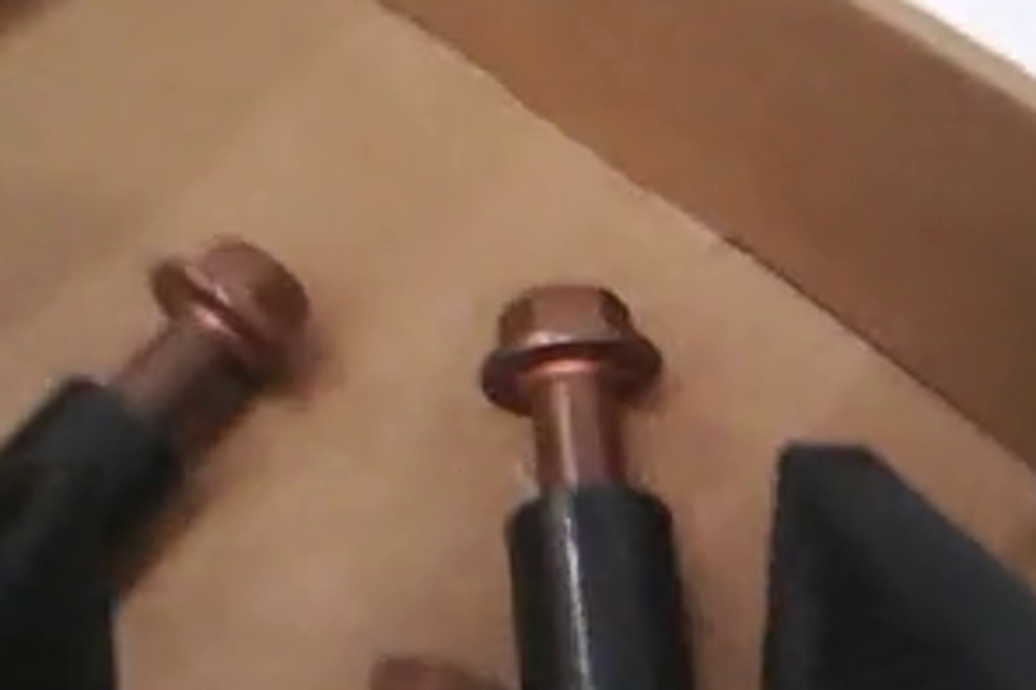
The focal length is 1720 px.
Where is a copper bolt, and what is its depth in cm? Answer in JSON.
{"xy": [236, 306], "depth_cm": 19.3}
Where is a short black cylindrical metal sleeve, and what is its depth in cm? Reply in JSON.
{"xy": [607, 674], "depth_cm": 16.7}
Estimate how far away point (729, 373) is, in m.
0.205
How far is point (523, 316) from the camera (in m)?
0.193
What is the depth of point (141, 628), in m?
0.182
